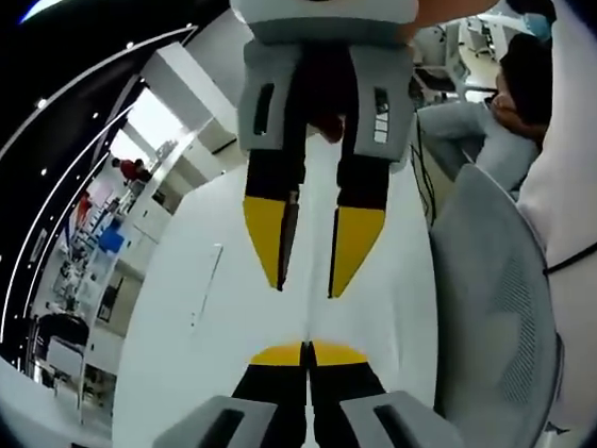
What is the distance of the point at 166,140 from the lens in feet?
14.449

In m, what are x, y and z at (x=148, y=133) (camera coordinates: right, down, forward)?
(-3.597, -2.214, 4.227)

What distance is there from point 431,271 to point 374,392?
13.04 inches

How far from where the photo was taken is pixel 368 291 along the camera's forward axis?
36.6 cm

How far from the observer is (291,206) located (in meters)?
0.108

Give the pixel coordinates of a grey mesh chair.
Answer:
(499,320)

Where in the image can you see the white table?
(191,332)

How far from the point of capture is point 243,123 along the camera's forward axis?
10.1cm

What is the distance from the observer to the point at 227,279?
0.581m

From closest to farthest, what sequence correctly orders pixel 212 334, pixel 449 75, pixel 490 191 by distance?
pixel 490 191, pixel 212 334, pixel 449 75

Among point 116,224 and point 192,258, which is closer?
point 192,258

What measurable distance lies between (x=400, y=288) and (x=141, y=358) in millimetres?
910

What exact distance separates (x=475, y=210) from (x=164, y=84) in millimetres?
4581

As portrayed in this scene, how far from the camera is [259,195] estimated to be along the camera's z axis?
106mm

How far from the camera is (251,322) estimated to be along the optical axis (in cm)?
45.2

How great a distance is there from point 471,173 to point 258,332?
478 millimetres

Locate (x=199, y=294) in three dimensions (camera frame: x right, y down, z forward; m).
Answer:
(-0.298, 0.207, 0.608)

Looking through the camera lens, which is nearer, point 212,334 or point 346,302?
point 346,302

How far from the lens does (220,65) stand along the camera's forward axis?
3.598 meters
